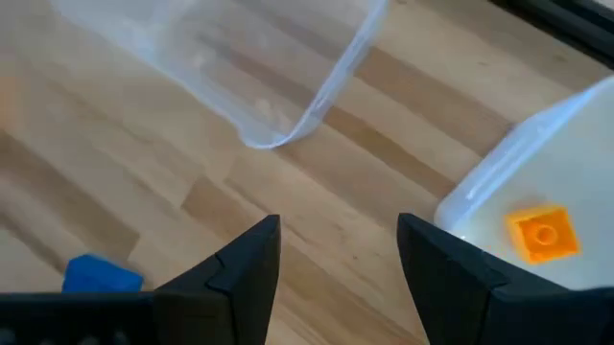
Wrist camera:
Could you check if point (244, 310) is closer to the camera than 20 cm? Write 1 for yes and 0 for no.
1

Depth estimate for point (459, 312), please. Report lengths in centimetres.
6.9 cm

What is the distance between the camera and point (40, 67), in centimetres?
30.6 cm

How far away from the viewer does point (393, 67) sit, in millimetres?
246 mm

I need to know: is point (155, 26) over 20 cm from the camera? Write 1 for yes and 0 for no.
1

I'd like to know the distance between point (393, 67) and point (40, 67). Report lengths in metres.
0.341 m

